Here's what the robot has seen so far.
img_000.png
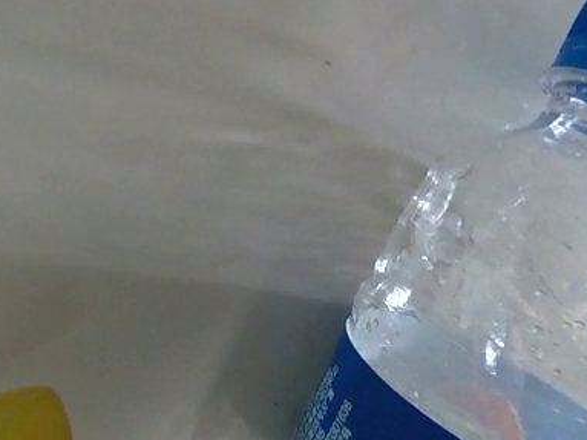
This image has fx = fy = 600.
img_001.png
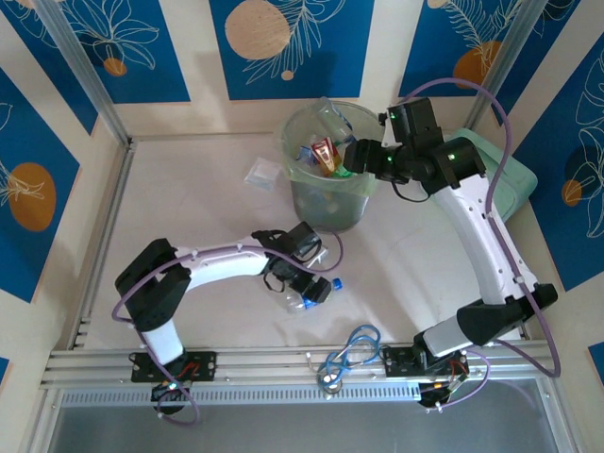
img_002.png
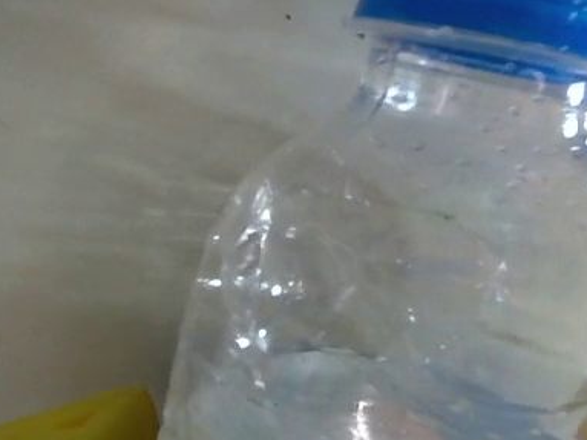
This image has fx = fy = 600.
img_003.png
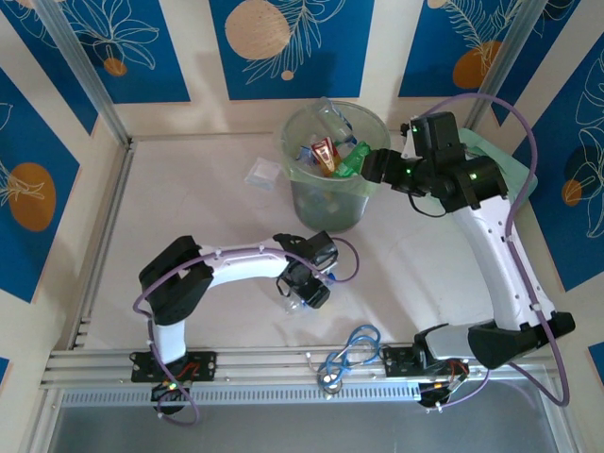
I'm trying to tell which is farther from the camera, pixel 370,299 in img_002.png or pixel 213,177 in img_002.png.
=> Of pixel 370,299 in img_002.png and pixel 213,177 in img_002.png, the more distant from the viewpoint is pixel 213,177 in img_002.png.
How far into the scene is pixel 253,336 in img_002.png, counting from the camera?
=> Looking through the camera, pixel 253,336 in img_002.png is about 7.3 cm away.
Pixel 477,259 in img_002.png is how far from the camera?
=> The distance from the camera to pixel 477,259 in img_002.png comes out to 6.7 cm.
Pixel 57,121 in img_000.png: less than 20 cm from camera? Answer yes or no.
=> yes
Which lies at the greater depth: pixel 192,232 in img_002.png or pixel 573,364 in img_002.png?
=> Of pixel 192,232 in img_002.png and pixel 573,364 in img_002.png, the camera is farther from pixel 192,232 in img_002.png.
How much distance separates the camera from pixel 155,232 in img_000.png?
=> Measured from the camera, pixel 155,232 in img_000.png is 11.5 cm away.
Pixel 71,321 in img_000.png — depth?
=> Along the camera's viewing axis, pixel 71,321 in img_000.png is 11.6 cm out.
